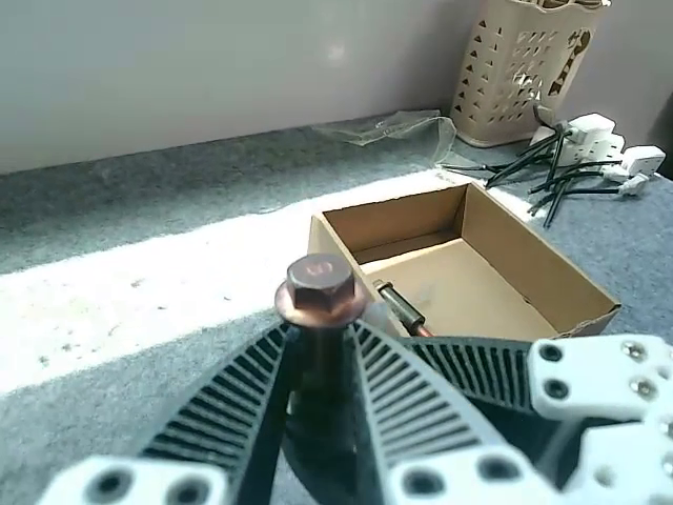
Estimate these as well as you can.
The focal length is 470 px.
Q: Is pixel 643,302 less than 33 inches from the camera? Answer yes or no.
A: Yes
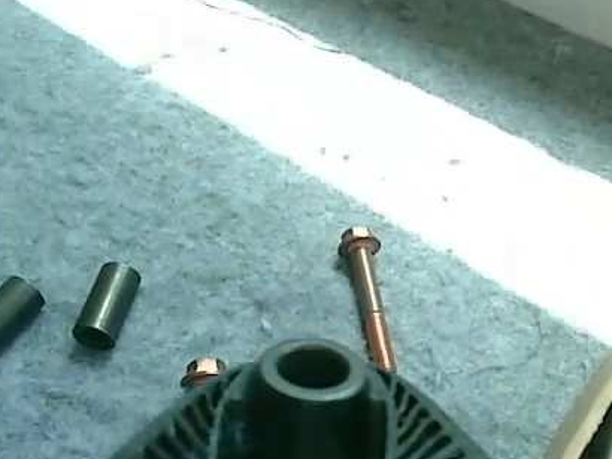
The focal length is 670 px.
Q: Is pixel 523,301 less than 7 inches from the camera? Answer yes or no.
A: No
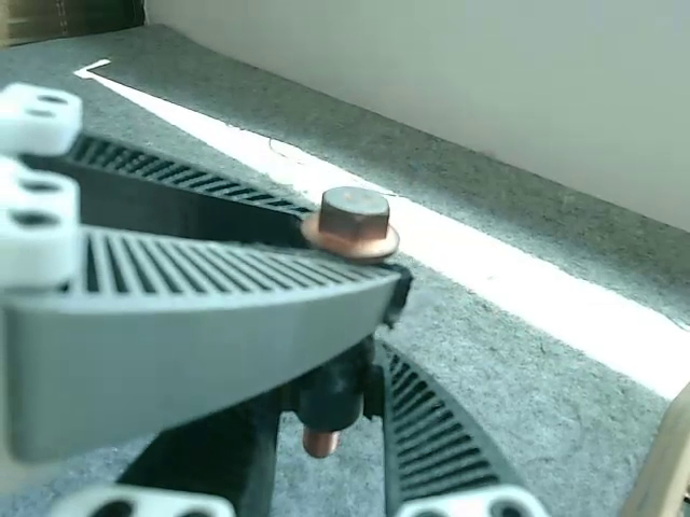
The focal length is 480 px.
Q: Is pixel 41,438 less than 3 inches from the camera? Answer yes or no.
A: Yes
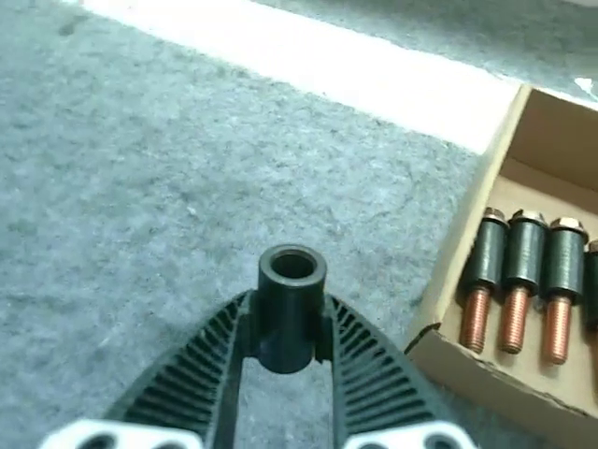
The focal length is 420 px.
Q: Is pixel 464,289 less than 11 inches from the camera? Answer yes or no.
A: Yes
